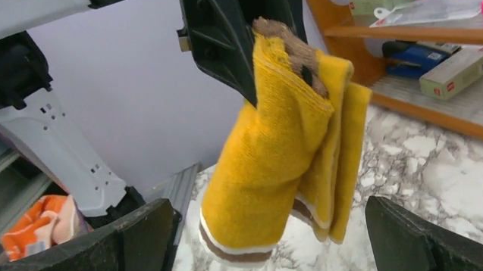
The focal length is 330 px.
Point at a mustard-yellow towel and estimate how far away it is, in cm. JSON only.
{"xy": [276, 136], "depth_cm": 16.0}
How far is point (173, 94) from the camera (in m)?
0.74
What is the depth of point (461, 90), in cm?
52.4
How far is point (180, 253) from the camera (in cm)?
58.2
